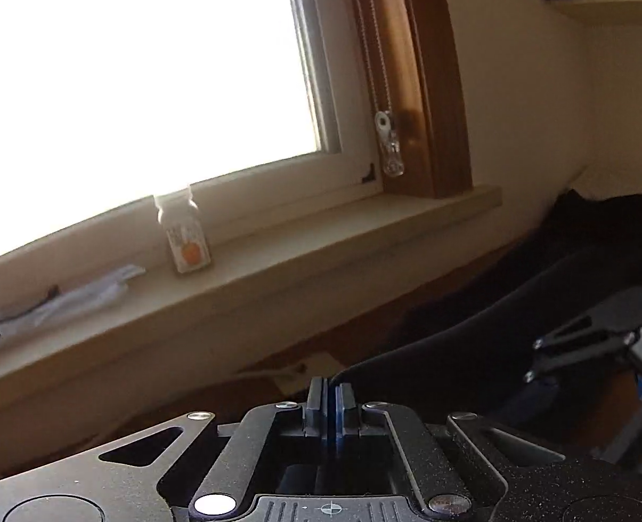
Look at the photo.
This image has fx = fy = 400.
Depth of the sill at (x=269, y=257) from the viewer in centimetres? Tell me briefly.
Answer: Estimated at 39.6 cm.
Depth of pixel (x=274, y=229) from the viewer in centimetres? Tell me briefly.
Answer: Estimated at 49.7 cm.
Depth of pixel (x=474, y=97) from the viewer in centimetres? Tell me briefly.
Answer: Estimated at 53.1 cm.
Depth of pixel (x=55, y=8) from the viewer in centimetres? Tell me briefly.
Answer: Estimated at 31.7 cm.
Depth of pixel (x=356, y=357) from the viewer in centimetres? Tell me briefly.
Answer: Estimated at 41.0 cm.
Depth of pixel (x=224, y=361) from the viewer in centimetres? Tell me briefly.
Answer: Estimated at 40.0 cm.
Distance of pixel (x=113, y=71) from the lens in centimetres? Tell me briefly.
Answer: 38.5 cm from the camera.
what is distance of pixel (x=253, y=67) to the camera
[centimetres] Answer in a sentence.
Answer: It's 48.1 cm away.
